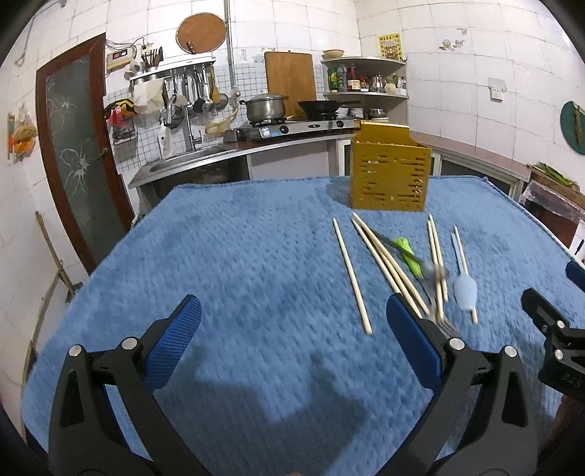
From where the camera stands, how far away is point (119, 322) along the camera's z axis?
21.0cm

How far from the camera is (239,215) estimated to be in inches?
16.98

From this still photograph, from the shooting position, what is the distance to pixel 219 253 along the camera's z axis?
1.077ft

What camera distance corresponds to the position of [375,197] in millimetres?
402

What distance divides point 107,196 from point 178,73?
0.98m

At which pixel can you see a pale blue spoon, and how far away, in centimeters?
(465, 291), 20.9 centimeters

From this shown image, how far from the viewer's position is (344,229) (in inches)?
14.29

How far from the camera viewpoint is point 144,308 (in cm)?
23.5

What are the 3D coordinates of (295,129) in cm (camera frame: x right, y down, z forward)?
(2.3, -60.4, 121.5)

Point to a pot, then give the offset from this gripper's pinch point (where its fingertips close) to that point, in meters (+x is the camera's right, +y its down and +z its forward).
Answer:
(265, 108), offset (-0.156, -0.773, 1.056)

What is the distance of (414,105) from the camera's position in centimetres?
150.1

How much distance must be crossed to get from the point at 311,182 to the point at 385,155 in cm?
23.0

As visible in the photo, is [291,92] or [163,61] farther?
[291,92]

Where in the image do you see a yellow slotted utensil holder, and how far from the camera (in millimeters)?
[389, 172], 372 millimeters

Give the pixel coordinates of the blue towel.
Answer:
(238, 264)

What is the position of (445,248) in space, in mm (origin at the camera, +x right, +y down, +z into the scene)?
(240, 23, 293)

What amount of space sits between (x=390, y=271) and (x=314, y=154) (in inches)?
47.75

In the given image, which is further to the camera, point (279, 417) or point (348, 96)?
point (348, 96)

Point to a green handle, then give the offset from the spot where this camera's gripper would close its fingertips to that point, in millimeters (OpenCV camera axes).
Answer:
(415, 268), offset (158, 9, 127)

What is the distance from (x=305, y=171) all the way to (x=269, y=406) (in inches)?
52.69

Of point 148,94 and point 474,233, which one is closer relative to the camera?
point 474,233

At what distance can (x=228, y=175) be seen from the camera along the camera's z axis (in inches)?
46.37
